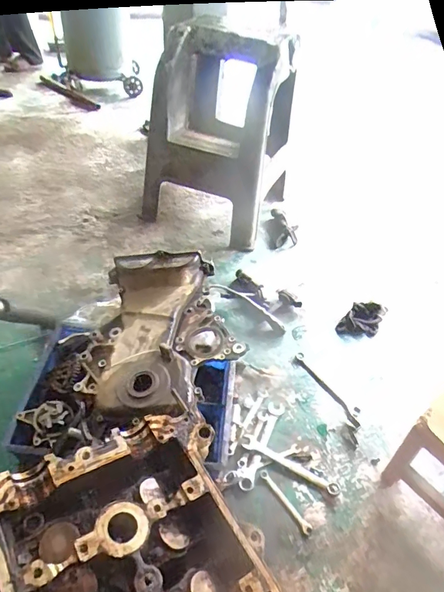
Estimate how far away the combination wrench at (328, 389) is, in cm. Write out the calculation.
Edge pixels: (295, 355), (360, 425)
Real size parallel to the image plane ~ 24.4 cm
Apparent size = sqrt((360 - 295)**2 + (425 - 355)**2) = 96 px
Focal length ~ 420 px
Depth = focal length * real size / apparent size = 420 * 24.4 / 96 = 106.8 cm
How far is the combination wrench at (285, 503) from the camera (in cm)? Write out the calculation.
Edge pixels: (262, 470), (310, 535)
Real size parallel to the image plane ~ 16.7 cm
Apparent size = sqrt((310 - 262)**2 + (535 - 470)**2) = 81 px
Depth = focal length * real size / apparent size = 420 * 16.7 / 81 = 86.6 cm
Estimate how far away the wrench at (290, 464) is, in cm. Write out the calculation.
Edge pixels: (247, 442), (339, 493)
Real size parallel to the image plane ~ 23.0 cm
Apparent size = sqrt((339 - 247)**2 + (493 - 442)**2) = 105 px
Depth = focal length * real size / apparent size = 420 * 23.0 / 105 = 92.0 cm
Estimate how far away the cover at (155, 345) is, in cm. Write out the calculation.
Edge pixels: (159, 250), (159, 414)
Real size parallel to the image plane ~ 35.0 cm
Apparent size = 414 - 250 = 164 px
Depth = focal length * real size / apparent size = 420 * 35.0 / 164 = 89.6 cm
